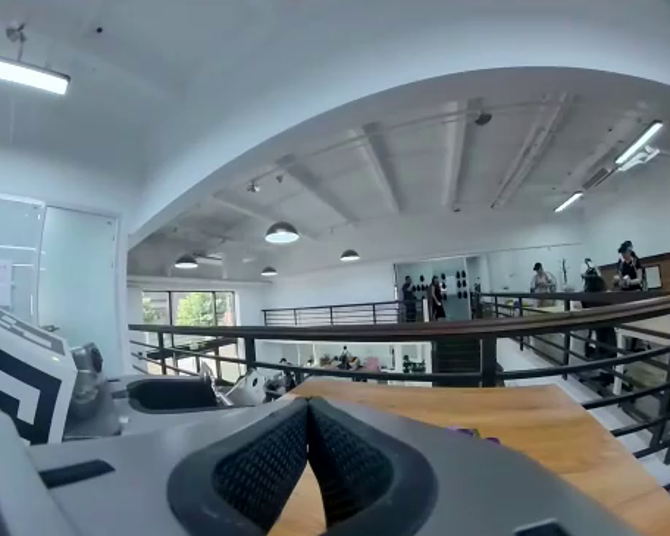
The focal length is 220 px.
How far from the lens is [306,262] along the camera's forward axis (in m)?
6.169

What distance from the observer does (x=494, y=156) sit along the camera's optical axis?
3.369m

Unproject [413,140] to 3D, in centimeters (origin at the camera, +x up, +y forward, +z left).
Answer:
(209.4, 335.3, -130.9)

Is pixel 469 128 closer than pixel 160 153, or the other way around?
pixel 160 153

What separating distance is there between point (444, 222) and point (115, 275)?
6.593m

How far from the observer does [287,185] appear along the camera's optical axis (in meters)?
4.004

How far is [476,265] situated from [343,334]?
553.2cm

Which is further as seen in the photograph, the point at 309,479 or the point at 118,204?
the point at 118,204

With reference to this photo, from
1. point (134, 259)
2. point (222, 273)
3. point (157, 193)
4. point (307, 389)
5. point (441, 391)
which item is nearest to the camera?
point (441, 391)

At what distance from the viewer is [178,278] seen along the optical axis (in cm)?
464.9

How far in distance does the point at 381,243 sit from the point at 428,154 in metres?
2.631

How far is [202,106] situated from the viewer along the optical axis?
178.4 centimetres

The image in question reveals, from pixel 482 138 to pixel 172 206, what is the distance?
14.396 ft

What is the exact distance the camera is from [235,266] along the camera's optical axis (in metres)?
5.638

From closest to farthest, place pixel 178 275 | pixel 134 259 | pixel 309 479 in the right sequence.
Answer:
pixel 309 479
pixel 134 259
pixel 178 275

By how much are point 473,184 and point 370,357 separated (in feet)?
15.238

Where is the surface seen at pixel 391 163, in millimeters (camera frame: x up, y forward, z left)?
(1940, 3951, -1068)

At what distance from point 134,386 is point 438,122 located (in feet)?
12.002

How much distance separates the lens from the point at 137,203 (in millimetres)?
2211

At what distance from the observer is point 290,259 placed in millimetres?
6182

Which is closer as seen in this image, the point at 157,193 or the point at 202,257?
the point at 157,193

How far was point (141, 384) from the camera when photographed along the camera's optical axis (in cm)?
12.4

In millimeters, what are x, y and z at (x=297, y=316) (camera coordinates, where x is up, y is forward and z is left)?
(-1401, 6197, 1072)
